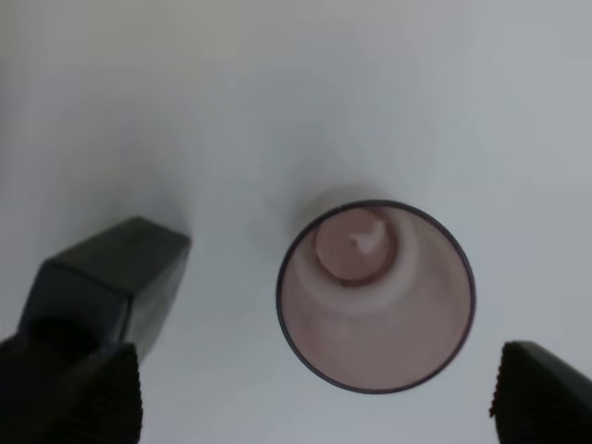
Prompt: Give me the range from the camera to the spot at (x=430, y=41).
Options: 170mm | 274mm
Response: 274mm

Prompt: does the camera sit more than 480mm from the spot at (x=432, y=119)
Options: No | Yes
Response: No

Prompt: Give the depth of the spot at (x=344, y=189) relative to the camera.
Options: 130mm | 193mm | 288mm | 427mm
Response: 288mm

Prompt: Give an estimate of the distance between the spot at (x=430, y=41) and the spot at (x=211, y=280).
Options: 163mm | 257mm | 104mm
Response: 163mm

Prompt: what depth is the spot at (x=205, y=322) at
Options: 191mm | 302mm | 476mm
Response: 302mm

